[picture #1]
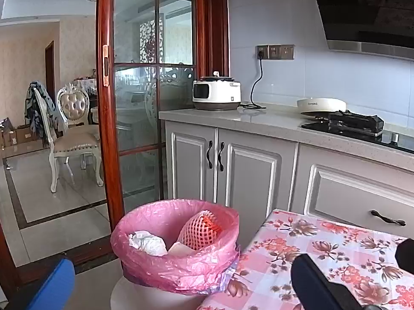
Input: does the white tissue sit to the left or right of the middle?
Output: Left.
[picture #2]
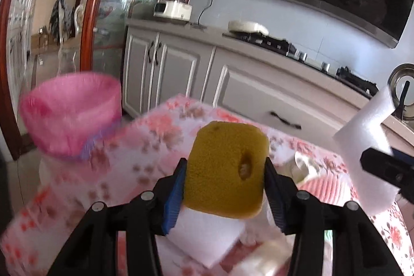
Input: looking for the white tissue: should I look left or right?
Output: Right.
